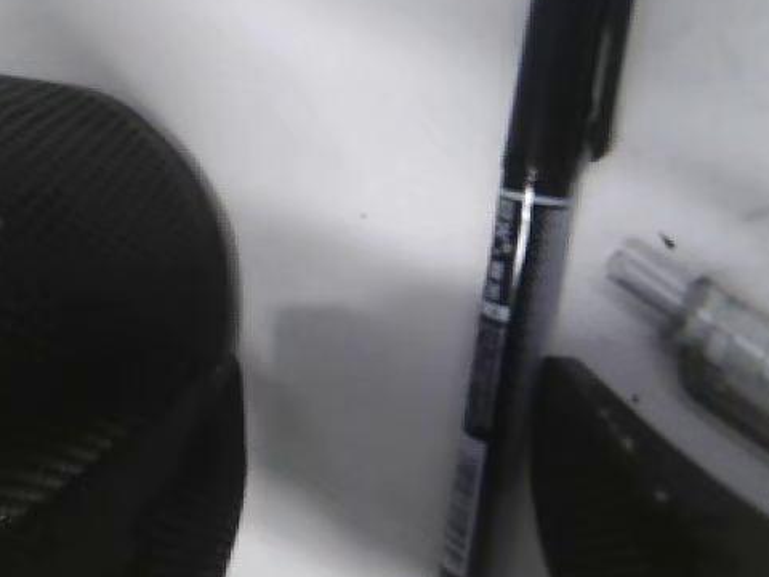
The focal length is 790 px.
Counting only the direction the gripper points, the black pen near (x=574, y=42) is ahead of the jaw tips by 0.014 metres.
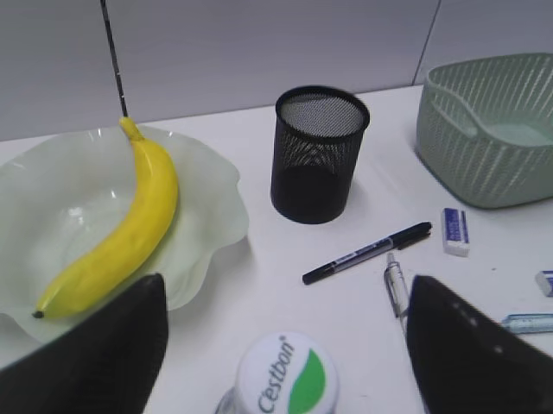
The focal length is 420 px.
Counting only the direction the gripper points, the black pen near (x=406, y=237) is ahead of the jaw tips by 0.255 metres.
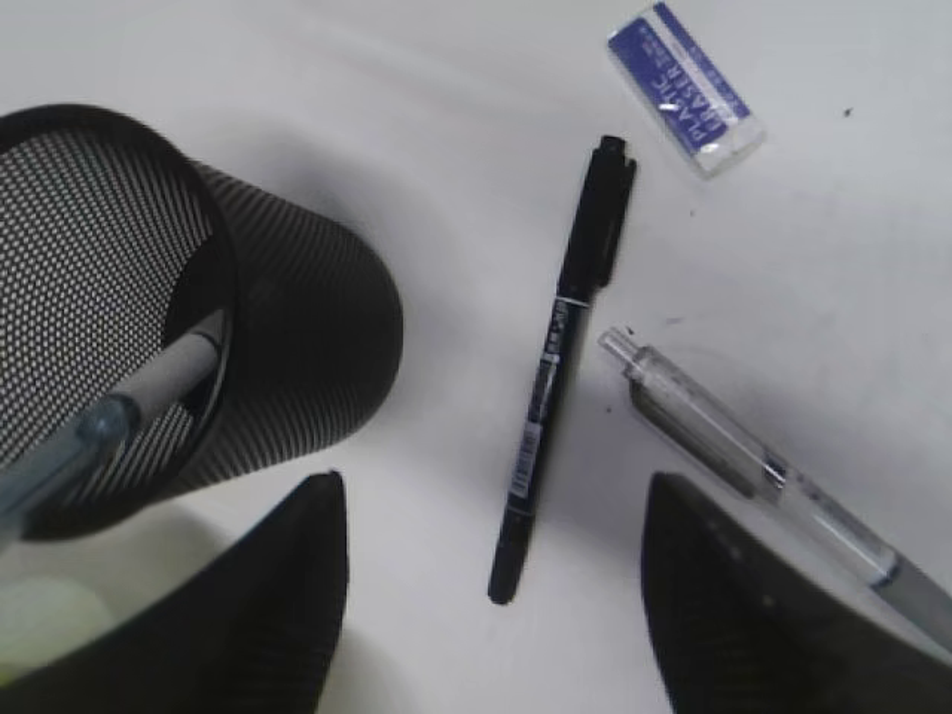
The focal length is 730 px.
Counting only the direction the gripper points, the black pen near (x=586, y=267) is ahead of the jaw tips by 0.107 metres.
